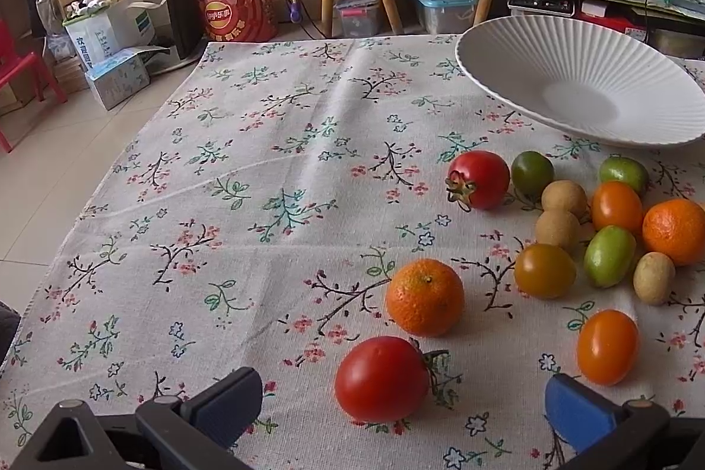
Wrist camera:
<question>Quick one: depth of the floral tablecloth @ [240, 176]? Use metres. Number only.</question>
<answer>0.298</answer>
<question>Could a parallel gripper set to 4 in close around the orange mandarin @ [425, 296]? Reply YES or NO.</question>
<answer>YES</answer>
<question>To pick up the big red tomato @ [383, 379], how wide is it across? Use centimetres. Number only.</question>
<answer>3.9</answer>
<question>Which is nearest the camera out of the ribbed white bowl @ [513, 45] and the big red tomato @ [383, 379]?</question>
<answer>big red tomato</answer>
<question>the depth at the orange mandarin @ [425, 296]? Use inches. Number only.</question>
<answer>7.8</answer>
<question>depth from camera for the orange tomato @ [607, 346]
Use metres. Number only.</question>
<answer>0.179</answer>
